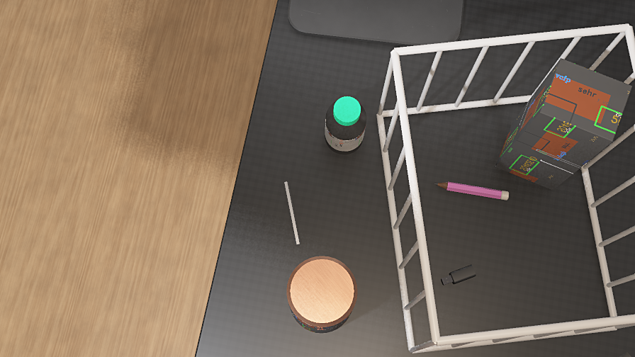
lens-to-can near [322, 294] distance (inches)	33.5
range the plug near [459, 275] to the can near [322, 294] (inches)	7.5
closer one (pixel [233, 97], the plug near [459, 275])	plug near [459, 275]
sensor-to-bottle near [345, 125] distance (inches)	36.2
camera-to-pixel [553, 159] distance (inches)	35.4
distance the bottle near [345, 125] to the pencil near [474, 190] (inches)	7.2
